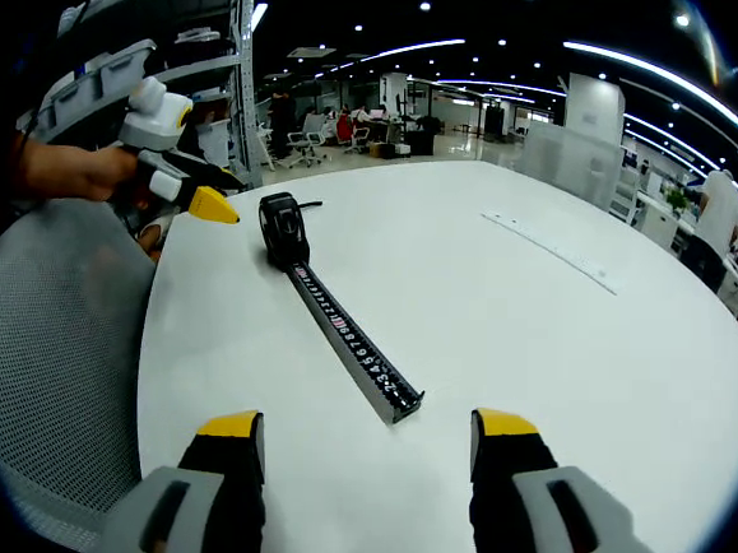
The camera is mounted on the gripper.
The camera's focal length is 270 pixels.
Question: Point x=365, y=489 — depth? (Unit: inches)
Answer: 5.0 inches

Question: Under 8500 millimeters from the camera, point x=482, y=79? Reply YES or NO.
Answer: YES

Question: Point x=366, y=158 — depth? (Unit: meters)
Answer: 4.502 meters

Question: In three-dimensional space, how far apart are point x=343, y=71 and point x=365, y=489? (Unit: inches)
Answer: 278.7 inches

